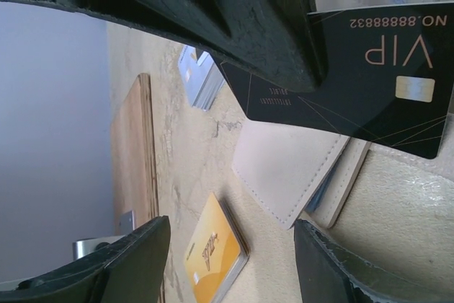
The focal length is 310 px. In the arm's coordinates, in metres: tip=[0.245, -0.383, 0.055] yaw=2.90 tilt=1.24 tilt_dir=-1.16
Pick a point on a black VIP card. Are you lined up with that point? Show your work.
Black VIP card: at (379, 101)
Going straight down, the gripper lands at: (274, 223)
Gap right in the picture ≈ 0.064 m
Gap up in the picture ≈ 0.050 m
Picture right, in the arm's axes = (cos(yaw), sin(yaw)) = (cos(2.90), sin(2.90)) = (-0.971, 0.239)
Picture up, in the arm's axes = (-sin(yaw), cos(yaw)) = (-0.239, -0.971)
Move = gap right × picture right + gap up × picture up = 0.064 × (-0.971, 0.239) + 0.050 × (-0.239, -0.971) = (-0.074, -0.033) m
Goal = tip + move = (0.245, -0.383) + (-0.074, -0.033) = (0.171, -0.416) m
Length of the move = √((-0.074)² + (-0.033)²) = 0.081 m
Lined up (within 0.02 m)? 0.081 ≥ 0.02, so no
